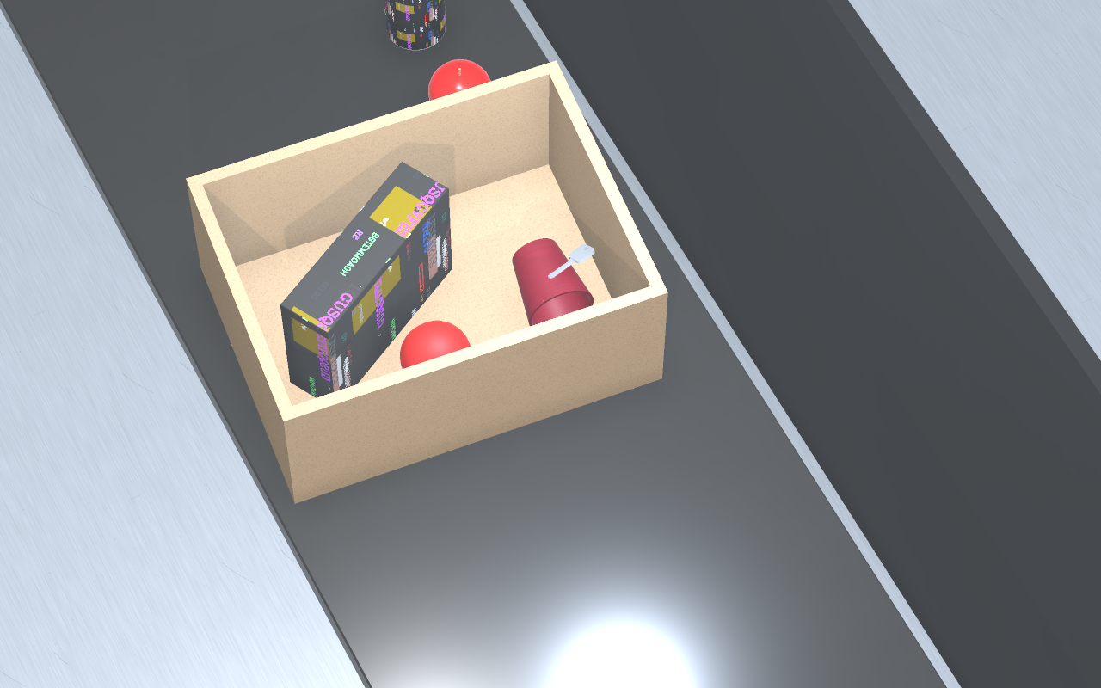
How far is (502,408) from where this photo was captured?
328.3 cm

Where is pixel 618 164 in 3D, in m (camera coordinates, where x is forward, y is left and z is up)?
(4.262, -0.088, 0.234)

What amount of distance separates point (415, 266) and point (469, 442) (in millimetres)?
188

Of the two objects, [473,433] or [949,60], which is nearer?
[473,433]

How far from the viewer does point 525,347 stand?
319.7 cm

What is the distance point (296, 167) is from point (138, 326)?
87.7 centimetres

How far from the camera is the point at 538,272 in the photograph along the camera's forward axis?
3345 mm

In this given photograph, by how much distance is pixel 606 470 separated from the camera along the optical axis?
3.31 metres

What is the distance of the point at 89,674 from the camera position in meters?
3.89

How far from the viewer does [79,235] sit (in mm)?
4204

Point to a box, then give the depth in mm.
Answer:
(368, 283), 3232 mm

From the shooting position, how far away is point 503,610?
10.582 ft

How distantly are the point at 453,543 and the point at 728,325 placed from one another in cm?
96.0

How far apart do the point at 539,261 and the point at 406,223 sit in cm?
16.2

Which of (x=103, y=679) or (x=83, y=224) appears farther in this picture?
(x=83, y=224)

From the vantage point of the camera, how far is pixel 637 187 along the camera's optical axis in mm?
4244

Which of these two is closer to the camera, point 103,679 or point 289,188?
point 289,188

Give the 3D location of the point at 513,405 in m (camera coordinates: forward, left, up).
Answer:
(3.286, 0.038, -0.062)
